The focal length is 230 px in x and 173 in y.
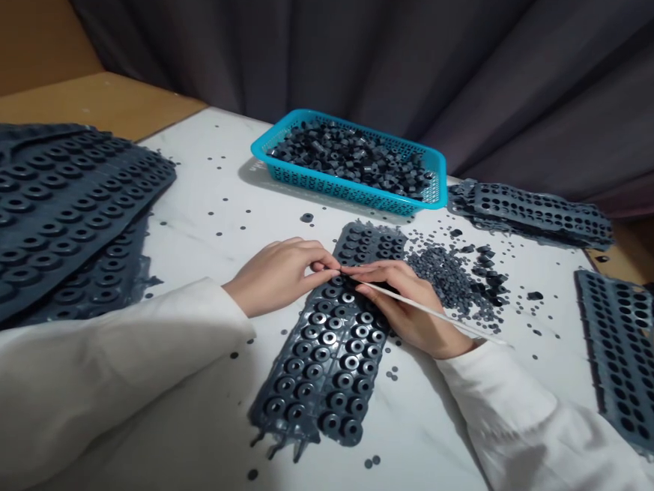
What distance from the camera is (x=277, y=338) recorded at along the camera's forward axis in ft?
0.77

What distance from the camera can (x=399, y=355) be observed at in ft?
0.80

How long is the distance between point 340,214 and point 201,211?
17.7 cm

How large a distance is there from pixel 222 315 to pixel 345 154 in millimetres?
316

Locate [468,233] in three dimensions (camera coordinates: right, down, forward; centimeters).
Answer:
(23.8, -2.7, 36.8)

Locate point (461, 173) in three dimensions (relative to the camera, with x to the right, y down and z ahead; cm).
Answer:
(28.2, -19.8, 44.9)

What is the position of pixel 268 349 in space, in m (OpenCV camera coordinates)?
(-0.051, 0.124, 0.228)

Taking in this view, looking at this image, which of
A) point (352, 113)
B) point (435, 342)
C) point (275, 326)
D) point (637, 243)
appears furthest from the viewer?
point (637, 243)

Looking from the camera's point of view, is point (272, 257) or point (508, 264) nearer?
point (272, 257)

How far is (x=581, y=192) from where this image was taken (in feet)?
1.38

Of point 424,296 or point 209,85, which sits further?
point 209,85

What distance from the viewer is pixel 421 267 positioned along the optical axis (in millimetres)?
307

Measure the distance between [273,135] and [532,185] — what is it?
1.681 ft

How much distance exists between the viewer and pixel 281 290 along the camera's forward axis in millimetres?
216

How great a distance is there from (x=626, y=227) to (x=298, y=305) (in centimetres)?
76.4

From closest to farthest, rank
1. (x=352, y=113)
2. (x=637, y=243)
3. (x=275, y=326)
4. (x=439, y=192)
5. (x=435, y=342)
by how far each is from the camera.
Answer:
(x=435, y=342), (x=275, y=326), (x=439, y=192), (x=352, y=113), (x=637, y=243)

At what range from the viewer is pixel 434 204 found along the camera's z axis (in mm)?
315

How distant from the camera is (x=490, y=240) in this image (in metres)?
0.37

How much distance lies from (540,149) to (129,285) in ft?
2.09

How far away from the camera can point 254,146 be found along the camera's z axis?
29.9 cm

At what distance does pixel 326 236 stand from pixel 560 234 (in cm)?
43.1

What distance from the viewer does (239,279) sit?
8.53 inches
